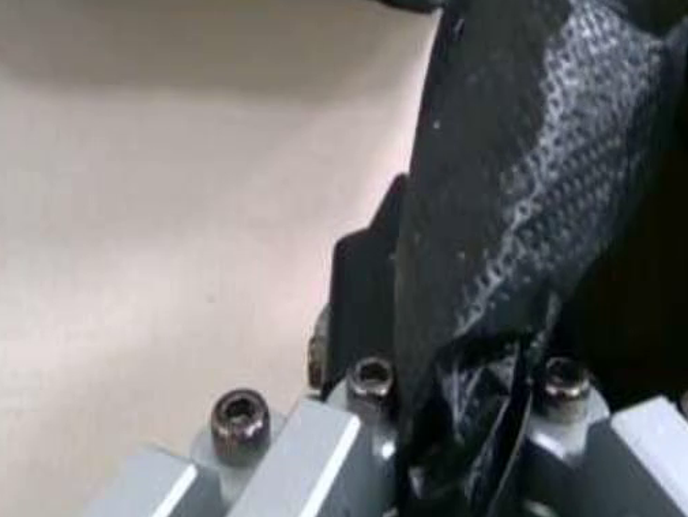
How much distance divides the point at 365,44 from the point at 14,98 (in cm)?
21.9

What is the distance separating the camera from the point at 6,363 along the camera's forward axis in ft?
1.458

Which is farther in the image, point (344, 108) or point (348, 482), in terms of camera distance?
point (344, 108)

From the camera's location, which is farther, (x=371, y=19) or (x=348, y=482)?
(x=371, y=19)

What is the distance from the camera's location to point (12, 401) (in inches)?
17.93

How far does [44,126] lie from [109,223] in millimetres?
61

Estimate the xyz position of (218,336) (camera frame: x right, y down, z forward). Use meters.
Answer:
(-0.090, 0.042, 0.492)

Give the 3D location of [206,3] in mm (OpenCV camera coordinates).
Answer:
(-84, -117, 406)

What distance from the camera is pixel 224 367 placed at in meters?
0.502

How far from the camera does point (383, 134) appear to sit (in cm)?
47.8

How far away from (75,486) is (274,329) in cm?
16.4

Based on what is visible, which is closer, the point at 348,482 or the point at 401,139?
the point at 348,482

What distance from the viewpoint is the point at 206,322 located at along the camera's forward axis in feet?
1.587

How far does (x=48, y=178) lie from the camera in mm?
411

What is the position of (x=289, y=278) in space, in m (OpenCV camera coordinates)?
(-0.039, 0.011, 0.494)

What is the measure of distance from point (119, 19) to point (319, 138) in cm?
14.2

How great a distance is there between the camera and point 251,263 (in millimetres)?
480

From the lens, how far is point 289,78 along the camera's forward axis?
1.445 feet

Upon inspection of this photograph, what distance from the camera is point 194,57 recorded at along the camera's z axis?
0.415 metres

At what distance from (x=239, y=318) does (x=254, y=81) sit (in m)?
0.134

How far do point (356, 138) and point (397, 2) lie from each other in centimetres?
11.4
